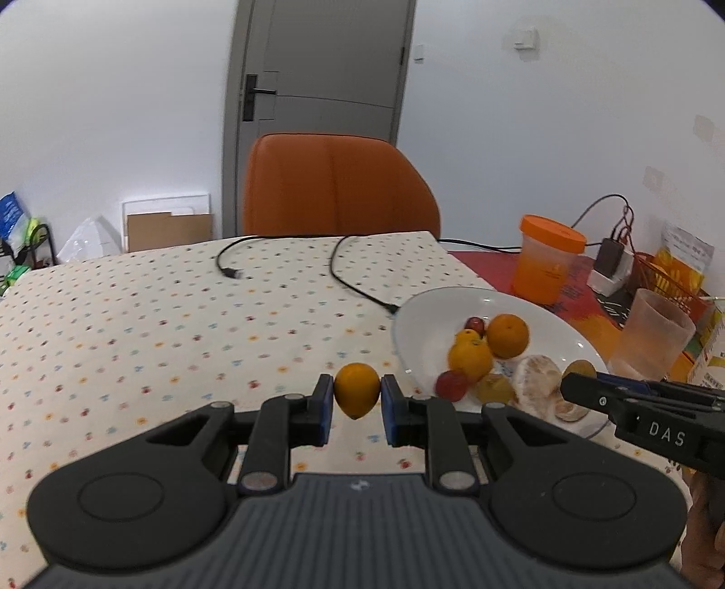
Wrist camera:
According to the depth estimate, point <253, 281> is 0.378 m from the camera.
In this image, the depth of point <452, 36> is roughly 1.079 m.
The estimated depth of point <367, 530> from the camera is 0.046 m.
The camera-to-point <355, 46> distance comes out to 1.318 m.
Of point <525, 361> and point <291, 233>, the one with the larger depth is point <291, 233>.
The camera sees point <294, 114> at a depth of 1.415 m.
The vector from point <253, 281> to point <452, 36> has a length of 1.420 m.
